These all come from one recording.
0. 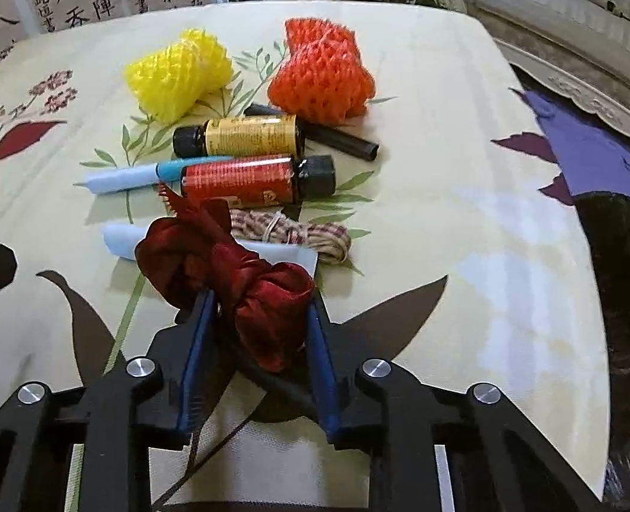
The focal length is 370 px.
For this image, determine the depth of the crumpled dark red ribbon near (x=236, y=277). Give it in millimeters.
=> 114 mm.
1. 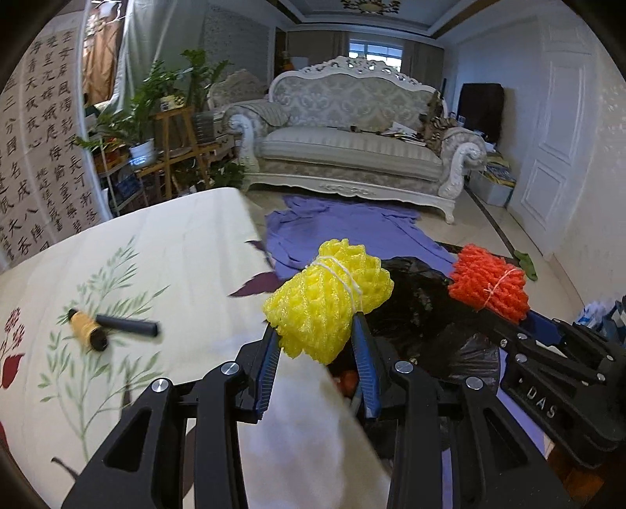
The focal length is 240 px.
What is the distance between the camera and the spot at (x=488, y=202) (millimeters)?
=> 2019 mm.
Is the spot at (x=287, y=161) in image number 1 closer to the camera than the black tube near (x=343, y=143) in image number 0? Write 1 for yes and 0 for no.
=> 0
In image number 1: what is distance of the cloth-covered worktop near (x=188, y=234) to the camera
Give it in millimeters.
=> 279 mm.
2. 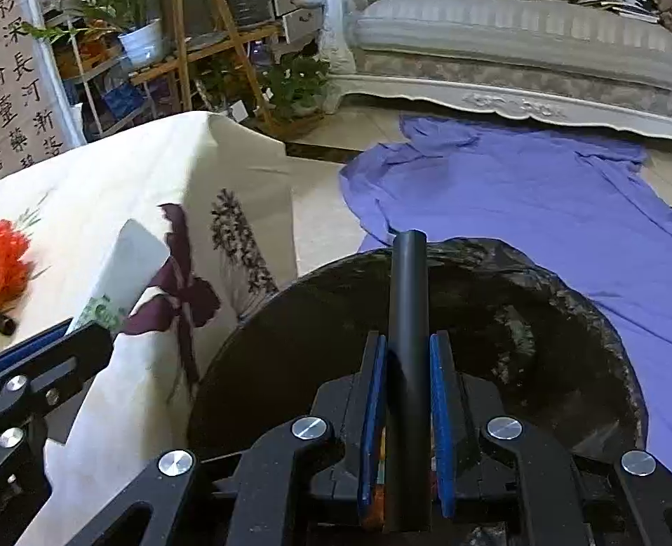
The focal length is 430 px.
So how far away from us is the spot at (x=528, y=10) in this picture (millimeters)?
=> 1189 mm.
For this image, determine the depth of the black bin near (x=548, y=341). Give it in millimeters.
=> 280 mm.
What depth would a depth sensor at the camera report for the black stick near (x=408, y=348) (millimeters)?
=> 120 mm.
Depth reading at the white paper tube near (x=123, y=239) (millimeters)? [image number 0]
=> 153 mm.
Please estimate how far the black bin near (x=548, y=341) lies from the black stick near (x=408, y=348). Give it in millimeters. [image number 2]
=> 208 mm.
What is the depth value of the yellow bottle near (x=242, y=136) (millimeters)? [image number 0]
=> 179 mm.
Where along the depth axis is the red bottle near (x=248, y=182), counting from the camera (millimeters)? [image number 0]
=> 161 mm.
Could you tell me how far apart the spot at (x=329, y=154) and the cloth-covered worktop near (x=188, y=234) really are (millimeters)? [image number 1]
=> 1381 mm.
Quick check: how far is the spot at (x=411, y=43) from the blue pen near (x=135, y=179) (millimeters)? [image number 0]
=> 260 mm.
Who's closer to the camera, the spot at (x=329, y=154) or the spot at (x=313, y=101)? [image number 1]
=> The spot at (x=329, y=154).
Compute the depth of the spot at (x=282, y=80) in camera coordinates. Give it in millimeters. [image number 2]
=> 1547 mm.
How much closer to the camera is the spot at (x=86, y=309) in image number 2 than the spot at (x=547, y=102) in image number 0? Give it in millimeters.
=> 1132 mm.
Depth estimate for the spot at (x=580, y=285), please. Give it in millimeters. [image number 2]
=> 931 mm.
